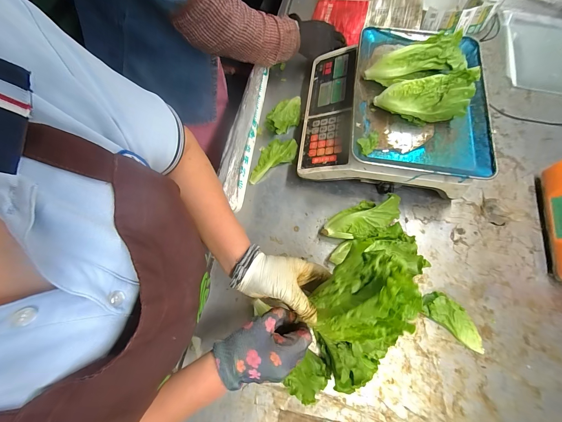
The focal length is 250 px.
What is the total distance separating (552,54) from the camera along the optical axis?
0.686m

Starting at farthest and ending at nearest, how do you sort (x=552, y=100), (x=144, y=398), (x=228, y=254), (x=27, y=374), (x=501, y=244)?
(x=552, y=100)
(x=501, y=244)
(x=228, y=254)
(x=144, y=398)
(x=27, y=374)

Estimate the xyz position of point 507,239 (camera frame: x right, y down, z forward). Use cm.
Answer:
(43.2, 5.5, 48.4)

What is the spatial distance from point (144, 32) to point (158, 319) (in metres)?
0.523

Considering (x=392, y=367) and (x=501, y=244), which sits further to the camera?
(x=501, y=244)

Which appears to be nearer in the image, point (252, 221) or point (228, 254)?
point (228, 254)

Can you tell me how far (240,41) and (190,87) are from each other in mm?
207

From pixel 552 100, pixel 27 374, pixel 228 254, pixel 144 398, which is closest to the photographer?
pixel 27 374

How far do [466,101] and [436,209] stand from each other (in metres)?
0.198

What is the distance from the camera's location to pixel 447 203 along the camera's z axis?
0.507m

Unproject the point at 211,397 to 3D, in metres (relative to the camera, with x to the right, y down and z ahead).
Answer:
(-0.082, 0.220, 0.300)

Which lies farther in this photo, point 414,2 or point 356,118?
point 414,2

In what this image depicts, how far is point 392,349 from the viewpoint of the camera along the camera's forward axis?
424mm

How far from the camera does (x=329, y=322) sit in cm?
28.9

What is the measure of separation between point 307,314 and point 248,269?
9.2 centimetres

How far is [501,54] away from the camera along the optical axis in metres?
0.640

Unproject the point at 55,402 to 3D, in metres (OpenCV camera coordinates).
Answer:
(-0.157, 0.133, 0.176)

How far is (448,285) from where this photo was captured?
461mm

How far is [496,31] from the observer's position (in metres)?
0.664

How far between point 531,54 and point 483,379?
85.9 centimetres

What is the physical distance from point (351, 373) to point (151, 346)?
0.952 ft

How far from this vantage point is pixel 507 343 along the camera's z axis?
42.8cm

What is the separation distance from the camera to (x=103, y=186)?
19.6cm
